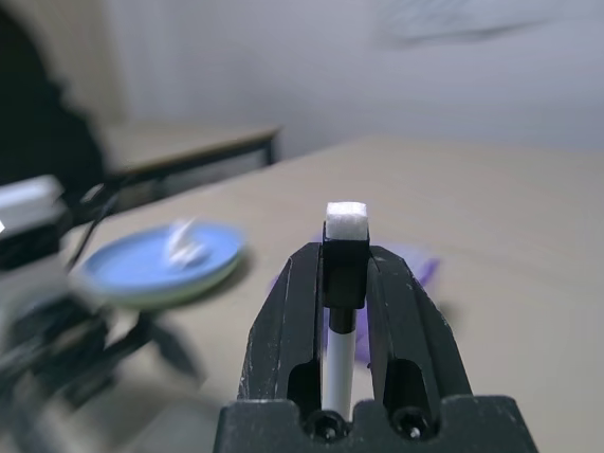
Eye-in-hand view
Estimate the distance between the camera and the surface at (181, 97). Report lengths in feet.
~8.0 feet
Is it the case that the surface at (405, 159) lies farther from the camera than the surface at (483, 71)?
no
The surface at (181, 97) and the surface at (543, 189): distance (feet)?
~7.2 feet
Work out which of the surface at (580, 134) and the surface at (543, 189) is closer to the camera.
the surface at (543, 189)
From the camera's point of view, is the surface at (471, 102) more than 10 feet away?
no
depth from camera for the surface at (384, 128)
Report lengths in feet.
~5.1 feet
